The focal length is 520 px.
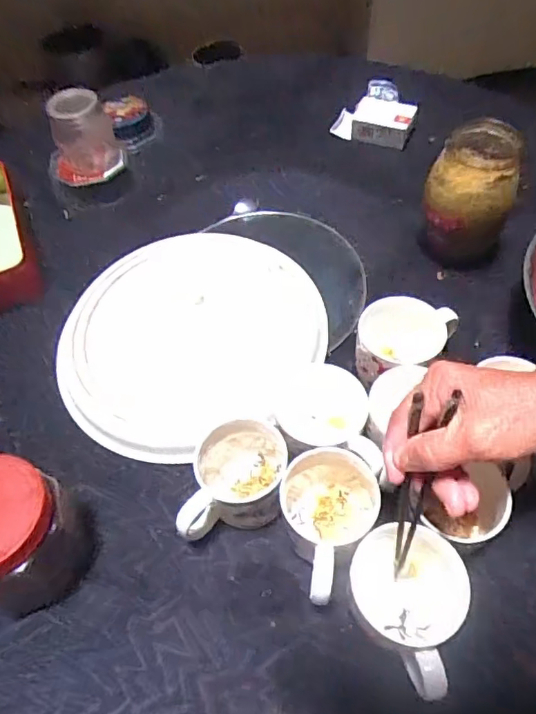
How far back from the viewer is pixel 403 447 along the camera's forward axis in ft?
1.192

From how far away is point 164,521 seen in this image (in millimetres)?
496

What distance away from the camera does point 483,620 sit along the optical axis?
43.4 centimetres

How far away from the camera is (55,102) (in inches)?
27.62

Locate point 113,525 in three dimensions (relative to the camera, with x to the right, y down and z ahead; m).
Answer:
(-0.148, 0.162, 0.499)

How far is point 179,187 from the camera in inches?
29.63

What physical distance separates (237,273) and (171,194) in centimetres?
20.2

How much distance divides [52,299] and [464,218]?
0.517 meters

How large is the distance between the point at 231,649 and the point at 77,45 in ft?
8.247

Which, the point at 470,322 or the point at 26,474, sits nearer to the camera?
the point at 26,474

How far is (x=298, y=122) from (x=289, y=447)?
0.666 meters

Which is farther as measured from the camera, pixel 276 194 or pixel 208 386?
pixel 276 194

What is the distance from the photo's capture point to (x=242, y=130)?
89.7 centimetres

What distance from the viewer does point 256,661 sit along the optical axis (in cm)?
42.7

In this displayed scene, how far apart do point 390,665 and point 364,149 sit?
0.693m

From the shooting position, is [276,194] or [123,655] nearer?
[123,655]

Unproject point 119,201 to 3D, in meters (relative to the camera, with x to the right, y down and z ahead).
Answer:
(-0.214, -0.223, 0.748)

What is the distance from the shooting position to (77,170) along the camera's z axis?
73.2 cm

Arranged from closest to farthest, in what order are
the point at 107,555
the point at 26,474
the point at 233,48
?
the point at 26,474, the point at 107,555, the point at 233,48

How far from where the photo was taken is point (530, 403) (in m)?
0.325

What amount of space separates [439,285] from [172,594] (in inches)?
18.16

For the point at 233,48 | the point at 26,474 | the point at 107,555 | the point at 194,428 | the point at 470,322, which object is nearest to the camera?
the point at 26,474

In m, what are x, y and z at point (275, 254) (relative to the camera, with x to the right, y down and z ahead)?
(0.009, -0.129, 0.655)
